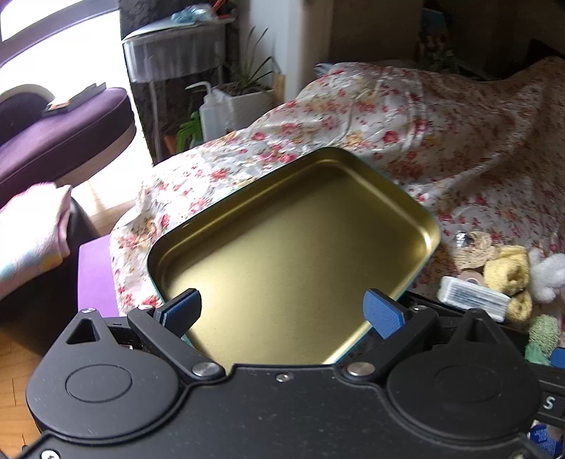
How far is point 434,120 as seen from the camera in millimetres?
347

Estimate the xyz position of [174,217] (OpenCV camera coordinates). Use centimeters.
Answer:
(-14.8, -1.6, 33.1)

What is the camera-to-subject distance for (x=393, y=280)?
27.4cm

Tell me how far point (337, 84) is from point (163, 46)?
0.517 metres

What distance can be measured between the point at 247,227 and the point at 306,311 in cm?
12.2

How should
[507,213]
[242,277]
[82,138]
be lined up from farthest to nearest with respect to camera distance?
1. [82,138]
2. [507,213]
3. [242,277]

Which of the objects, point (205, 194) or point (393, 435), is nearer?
point (393, 435)

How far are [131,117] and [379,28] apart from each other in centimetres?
80.4

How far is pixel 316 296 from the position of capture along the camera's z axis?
0.262 metres

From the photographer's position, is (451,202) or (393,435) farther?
(451,202)

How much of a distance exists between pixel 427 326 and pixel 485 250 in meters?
0.283

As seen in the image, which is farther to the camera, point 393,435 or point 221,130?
point 221,130

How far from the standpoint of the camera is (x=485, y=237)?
0.278 m

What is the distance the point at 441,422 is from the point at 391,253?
0.277m

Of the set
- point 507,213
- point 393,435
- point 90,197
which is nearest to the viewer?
point 393,435

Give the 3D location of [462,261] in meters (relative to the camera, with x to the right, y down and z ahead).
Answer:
(0.222, 0.039, 0.274)

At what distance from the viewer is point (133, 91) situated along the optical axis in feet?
2.516

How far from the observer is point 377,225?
320 millimetres

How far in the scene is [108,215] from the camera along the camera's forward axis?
0.912 m

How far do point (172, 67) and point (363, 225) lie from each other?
2.217ft

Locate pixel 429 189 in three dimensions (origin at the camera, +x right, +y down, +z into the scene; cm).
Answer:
(21.1, -5.9, 34.2)

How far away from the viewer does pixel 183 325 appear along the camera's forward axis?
0.110 m

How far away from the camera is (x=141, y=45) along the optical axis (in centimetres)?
52.0
